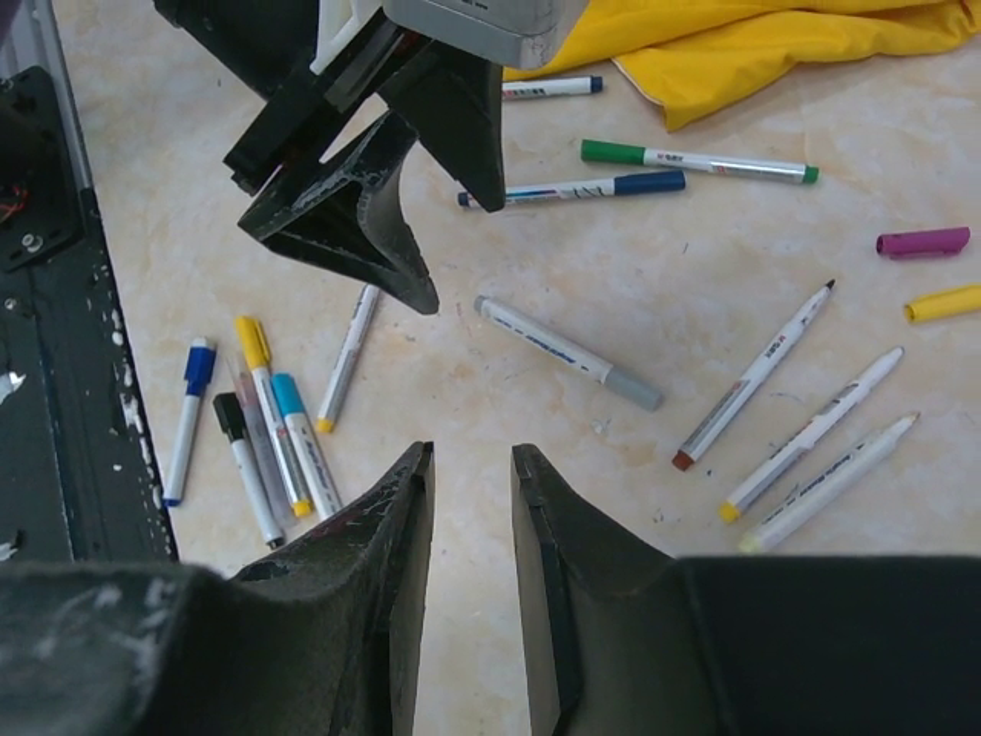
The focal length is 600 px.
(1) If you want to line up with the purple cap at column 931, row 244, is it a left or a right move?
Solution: right
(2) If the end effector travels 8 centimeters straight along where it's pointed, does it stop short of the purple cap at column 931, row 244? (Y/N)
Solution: Y
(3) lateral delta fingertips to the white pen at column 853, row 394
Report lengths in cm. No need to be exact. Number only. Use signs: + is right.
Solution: 19
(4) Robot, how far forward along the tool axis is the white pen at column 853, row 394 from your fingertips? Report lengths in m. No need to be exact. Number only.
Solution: 0.11
